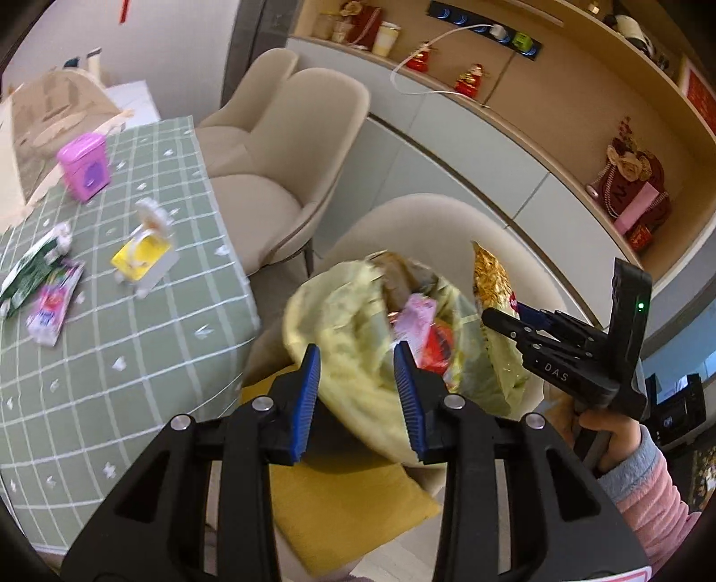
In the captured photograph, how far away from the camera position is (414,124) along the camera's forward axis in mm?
725

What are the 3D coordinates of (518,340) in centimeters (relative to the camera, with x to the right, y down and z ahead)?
(13.5, 4.5, 19.4)

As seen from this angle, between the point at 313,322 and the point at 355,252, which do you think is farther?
the point at 355,252

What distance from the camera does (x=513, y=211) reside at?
24.70 inches

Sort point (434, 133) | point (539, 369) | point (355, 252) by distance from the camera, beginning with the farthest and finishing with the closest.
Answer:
1. point (434, 133)
2. point (355, 252)
3. point (539, 369)

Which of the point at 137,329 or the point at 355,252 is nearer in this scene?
the point at 137,329

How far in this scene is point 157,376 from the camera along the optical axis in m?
0.197

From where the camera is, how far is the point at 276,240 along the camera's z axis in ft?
2.510

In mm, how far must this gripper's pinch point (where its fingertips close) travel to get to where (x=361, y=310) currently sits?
98

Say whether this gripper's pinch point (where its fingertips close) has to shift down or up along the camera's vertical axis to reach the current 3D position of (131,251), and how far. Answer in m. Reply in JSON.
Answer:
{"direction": "up", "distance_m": 0.067}

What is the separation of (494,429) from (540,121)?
3.326 ft

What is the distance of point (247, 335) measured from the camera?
0.268 meters

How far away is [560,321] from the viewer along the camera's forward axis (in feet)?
0.706

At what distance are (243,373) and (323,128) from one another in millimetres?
719

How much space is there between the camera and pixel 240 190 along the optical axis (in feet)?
2.884

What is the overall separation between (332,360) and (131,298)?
0.232m

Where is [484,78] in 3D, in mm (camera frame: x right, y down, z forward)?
(465, -745, 691)

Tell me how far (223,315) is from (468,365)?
0.302 meters

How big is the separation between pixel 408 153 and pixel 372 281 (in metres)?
0.699

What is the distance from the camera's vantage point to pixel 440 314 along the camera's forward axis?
347 millimetres

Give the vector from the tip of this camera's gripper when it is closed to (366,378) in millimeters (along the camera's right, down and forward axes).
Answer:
(9, 33, 62)

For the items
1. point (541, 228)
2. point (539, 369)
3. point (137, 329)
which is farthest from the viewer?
point (541, 228)

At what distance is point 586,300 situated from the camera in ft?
1.798

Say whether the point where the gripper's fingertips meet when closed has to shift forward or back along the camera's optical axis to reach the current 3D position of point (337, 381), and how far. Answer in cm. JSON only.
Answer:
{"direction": "forward", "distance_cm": 6.6}

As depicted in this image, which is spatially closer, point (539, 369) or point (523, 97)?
point (539, 369)

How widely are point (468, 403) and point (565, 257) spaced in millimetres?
721

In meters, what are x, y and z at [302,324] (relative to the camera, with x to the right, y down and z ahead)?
(-0.045, 0.033, 0.233)
